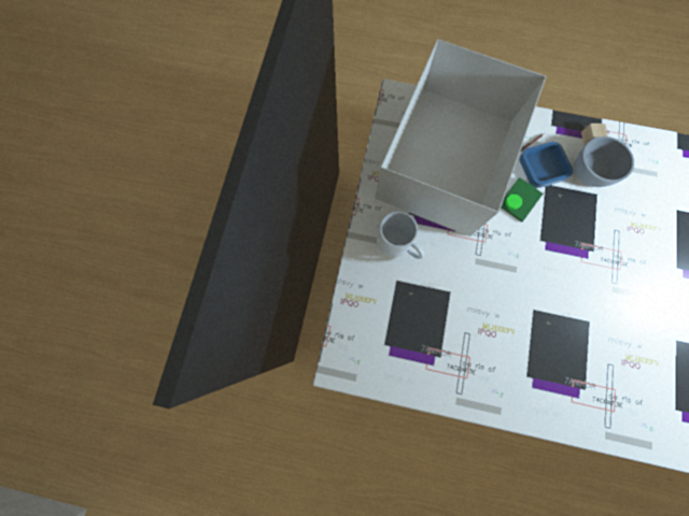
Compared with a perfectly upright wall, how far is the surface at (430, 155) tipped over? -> 90 deg
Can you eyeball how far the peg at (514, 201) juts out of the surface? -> 1.0 cm
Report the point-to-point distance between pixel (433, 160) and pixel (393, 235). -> 21.8 cm
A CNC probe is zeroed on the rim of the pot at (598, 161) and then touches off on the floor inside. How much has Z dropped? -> 5.0 cm
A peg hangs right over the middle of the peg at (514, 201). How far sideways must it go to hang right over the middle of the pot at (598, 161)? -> 22.5 cm
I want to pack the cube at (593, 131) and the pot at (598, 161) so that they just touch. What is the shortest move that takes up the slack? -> 1.3 cm
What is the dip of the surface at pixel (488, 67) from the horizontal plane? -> 90 deg
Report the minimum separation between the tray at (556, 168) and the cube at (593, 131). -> 7.0 cm
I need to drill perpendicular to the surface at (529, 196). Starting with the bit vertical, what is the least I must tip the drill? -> 0 deg
